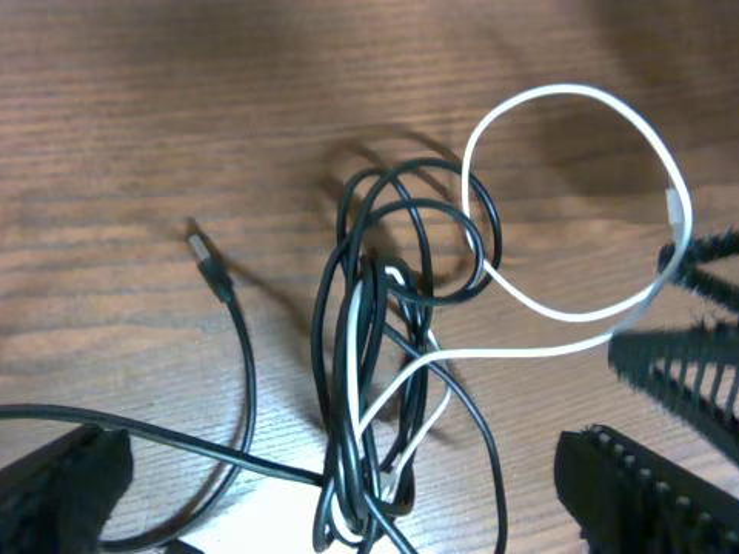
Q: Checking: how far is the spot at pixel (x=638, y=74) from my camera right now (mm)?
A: 315 millimetres
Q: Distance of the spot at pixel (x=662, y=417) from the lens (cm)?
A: 32.9 centimetres
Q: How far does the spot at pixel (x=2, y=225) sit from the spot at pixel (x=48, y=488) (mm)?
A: 197 millimetres
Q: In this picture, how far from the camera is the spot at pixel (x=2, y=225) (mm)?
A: 221 millimetres
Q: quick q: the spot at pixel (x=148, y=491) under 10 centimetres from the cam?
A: no
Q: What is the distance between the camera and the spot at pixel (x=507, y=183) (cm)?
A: 29.2 centimetres
